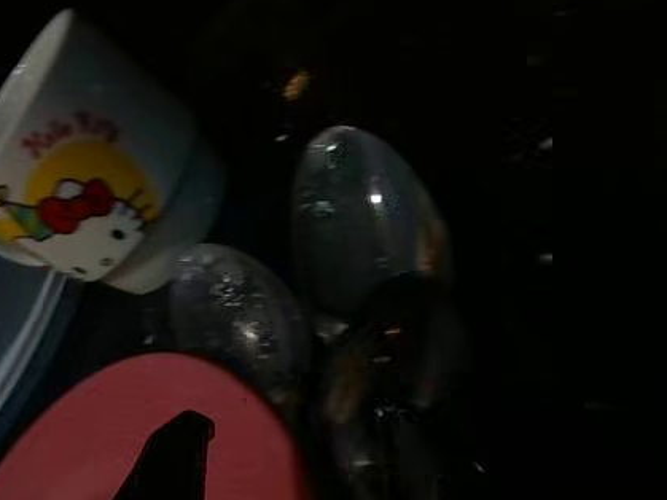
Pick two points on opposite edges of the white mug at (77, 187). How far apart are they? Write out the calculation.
Real size ~ 8.5 cm
Endpoints: (18, 263), (159, 86)
Size in pixels = sqrt((159 - 18)**2 + (263 - 86)**2) = 226 px
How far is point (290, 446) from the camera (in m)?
0.139
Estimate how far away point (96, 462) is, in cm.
21.7
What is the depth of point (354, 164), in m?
0.156
